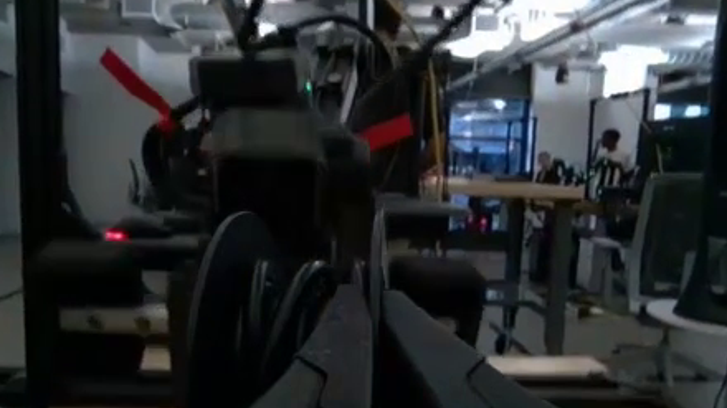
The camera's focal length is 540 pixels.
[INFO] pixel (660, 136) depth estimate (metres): 3.66
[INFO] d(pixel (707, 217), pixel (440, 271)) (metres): 1.69
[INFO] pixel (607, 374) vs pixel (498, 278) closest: pixel (607, 374)
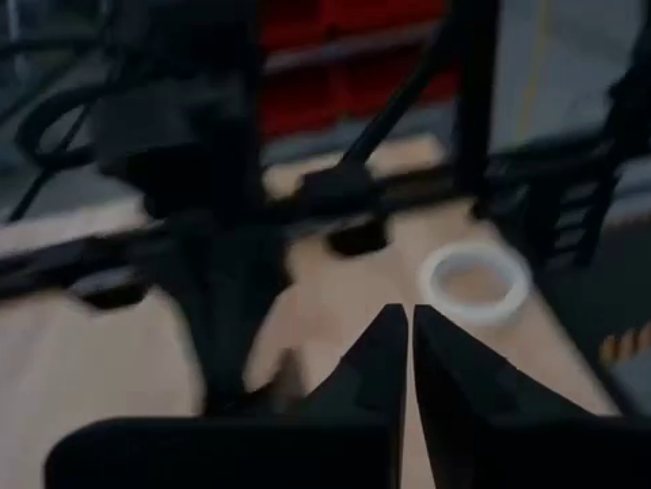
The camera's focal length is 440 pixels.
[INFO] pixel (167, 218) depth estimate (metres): 0.24
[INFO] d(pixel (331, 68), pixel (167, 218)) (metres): 1.77
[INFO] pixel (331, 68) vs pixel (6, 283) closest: pixel (6, 283)
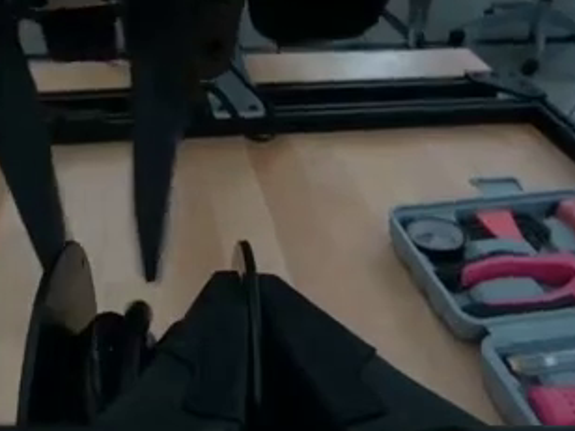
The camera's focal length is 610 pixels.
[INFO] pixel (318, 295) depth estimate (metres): 0.42
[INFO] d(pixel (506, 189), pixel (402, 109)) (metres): 0.15
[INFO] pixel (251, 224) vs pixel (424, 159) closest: pixel (251, 224)
